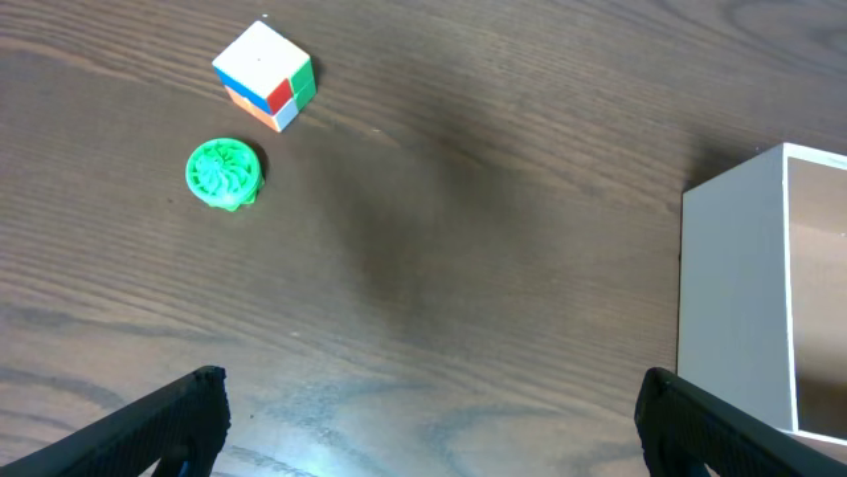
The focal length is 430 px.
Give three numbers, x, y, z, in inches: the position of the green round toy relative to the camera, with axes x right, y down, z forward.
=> (-5.8, -1.7, 12.4)
